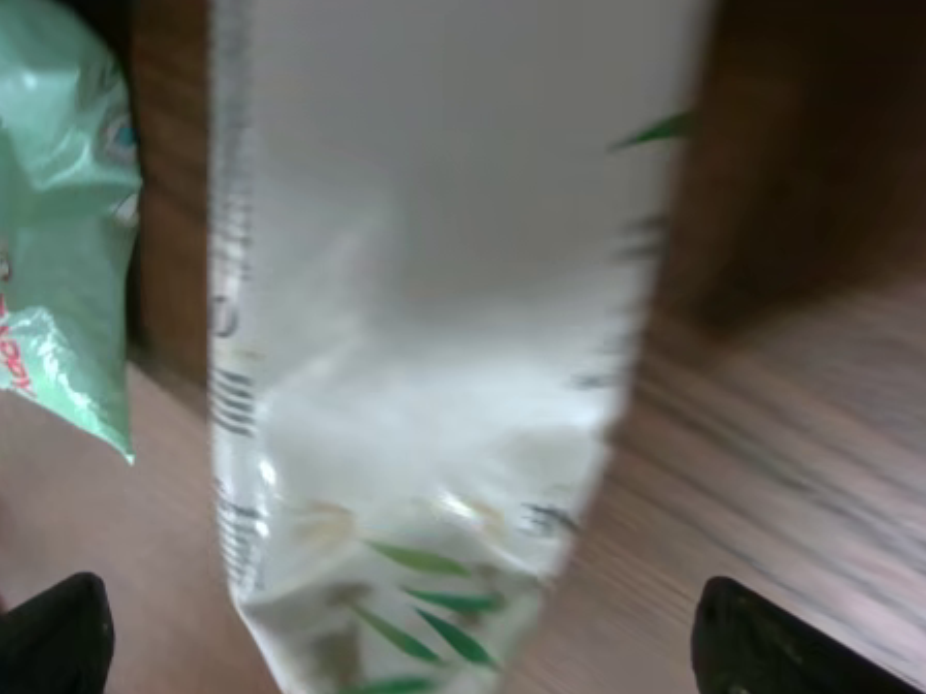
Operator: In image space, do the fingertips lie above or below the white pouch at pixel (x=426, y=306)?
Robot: below
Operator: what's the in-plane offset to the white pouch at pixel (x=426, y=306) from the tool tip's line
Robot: 0.5 cm to the right / 2.8 cm up
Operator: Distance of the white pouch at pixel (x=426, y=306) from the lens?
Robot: 12.8 cm
